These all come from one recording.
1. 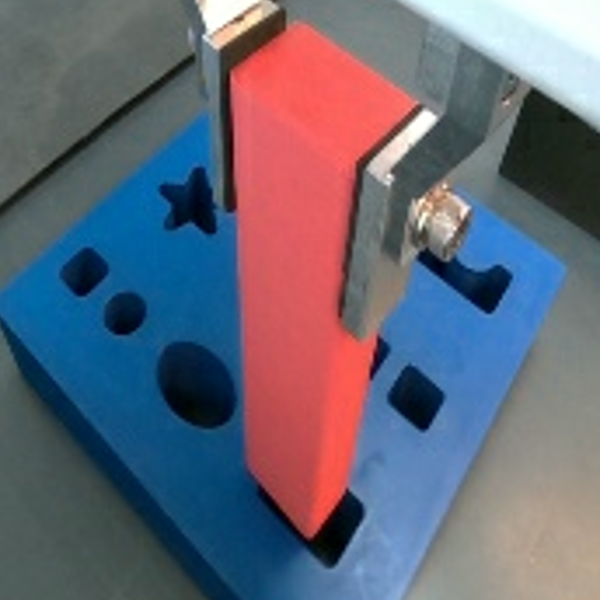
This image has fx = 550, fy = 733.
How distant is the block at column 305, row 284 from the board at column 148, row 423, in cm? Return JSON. {"estimate_cm": 13.5}
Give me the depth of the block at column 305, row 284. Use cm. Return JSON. {"estimate_cm": 14.4}
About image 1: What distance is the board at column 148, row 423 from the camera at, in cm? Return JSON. {"estimate_cm": 24.9}
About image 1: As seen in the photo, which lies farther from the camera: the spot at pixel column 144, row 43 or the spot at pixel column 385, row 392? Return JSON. {"estimate": "spot at pixel column 144, row 43"}
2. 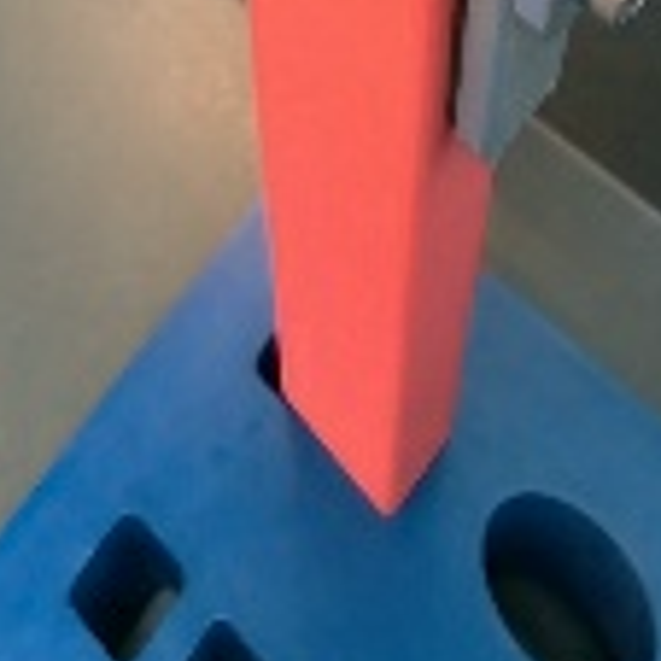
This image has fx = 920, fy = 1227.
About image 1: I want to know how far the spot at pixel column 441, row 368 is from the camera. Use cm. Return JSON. {"estimate_cm": 28.0}
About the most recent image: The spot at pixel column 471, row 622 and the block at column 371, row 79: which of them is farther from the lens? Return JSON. {"estimate": "spot at pixel column 471, row 622"}
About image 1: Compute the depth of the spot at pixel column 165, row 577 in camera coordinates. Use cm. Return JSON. {"estimate_cm": 26.4}
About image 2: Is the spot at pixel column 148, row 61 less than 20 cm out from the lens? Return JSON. {"estimate": false}
